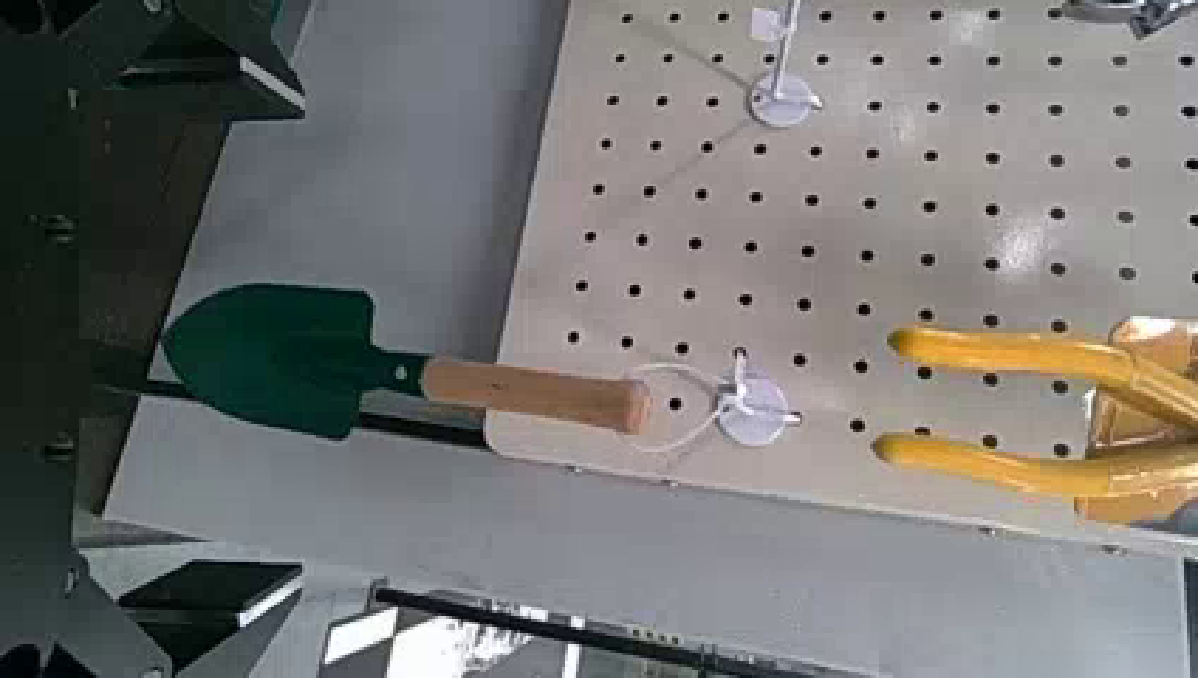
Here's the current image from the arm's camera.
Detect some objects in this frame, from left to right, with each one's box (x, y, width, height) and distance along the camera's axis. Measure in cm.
- beige pegboard: [486, 0, 712, 540]; 31.1 cm
- white pegboard hook: [749, 0, 73, 127]; 33.4 cm
- yellow handled pruning shears: [873, 328, 325, 169]; 19.0 cm

